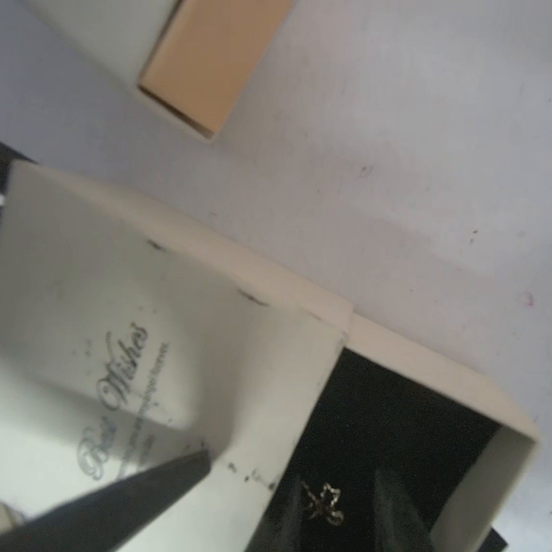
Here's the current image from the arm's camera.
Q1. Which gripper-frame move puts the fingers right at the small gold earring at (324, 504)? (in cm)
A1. 0.2 centimetres right, 1.9 centimetres down, 0.7 centimetres forward

